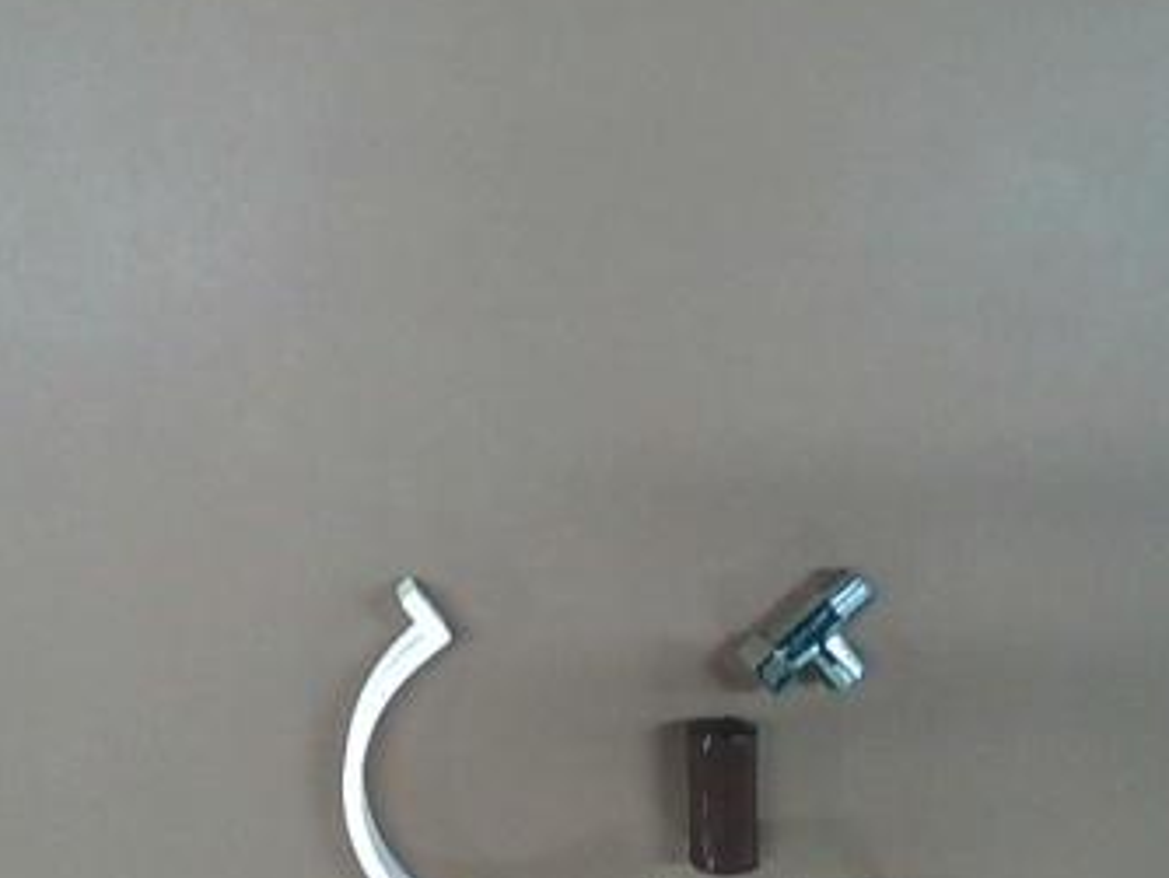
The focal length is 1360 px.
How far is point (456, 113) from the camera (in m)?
0.54
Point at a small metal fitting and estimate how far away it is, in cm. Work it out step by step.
Location: (803, 648)
Endpoints: (770, 690), (874, 592)
Size in the image = sqrt((874 - 770)^2 + (690 - 592)^2) = 143 px
Actual size: about 5.9 cm
Distance from the camera = focal length * actual size / size in the image = 1360 * 5.9 / 143 = 56.1 cm
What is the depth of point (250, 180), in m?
0.55
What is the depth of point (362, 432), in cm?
56.2
